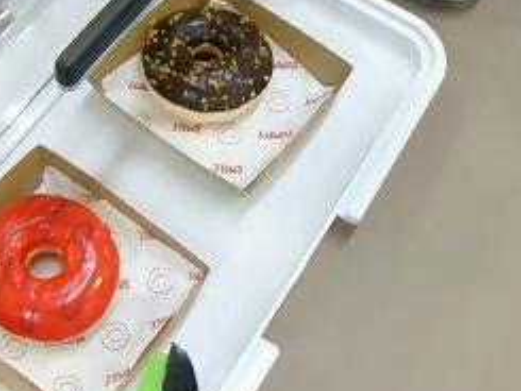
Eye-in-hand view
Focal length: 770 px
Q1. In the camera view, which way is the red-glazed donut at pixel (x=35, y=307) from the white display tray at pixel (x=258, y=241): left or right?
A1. left

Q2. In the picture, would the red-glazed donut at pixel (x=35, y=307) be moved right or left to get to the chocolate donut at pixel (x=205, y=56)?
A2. right

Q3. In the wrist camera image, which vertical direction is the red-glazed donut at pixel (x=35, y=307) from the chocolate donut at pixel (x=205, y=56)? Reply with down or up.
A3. down

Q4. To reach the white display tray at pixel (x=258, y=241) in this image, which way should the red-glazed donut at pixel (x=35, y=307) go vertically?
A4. up

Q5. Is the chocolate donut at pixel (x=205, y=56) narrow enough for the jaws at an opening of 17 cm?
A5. yes

